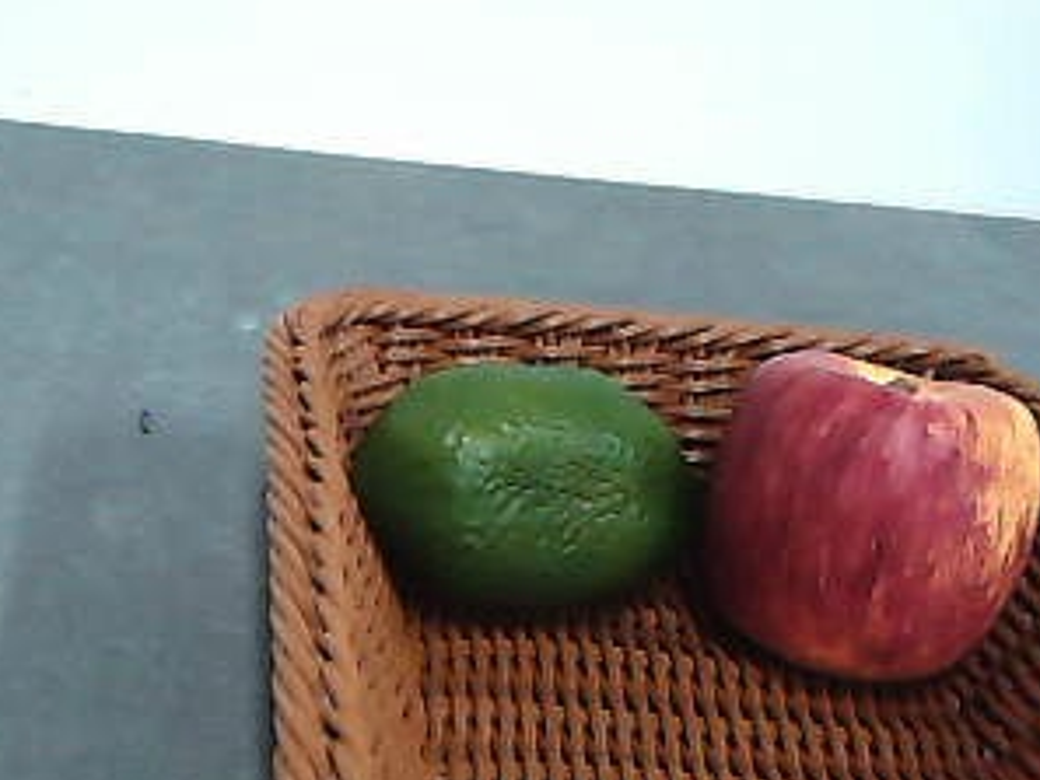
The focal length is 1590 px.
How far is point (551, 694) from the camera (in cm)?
35.5
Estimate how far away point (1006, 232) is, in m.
0.741
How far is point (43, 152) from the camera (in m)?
0.678
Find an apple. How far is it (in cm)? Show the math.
Position in the image: (877, 491)
Edges: (713, 486), (1028, 556)
Apparent span = √((1028 − 713)² + (556 − 486)²) = 323 px
True span ≈ 6.8 cm
Depth = focal length × true span ÷ apparent span = 1590 × 6.8 ÷ 323 = 33.5 cm
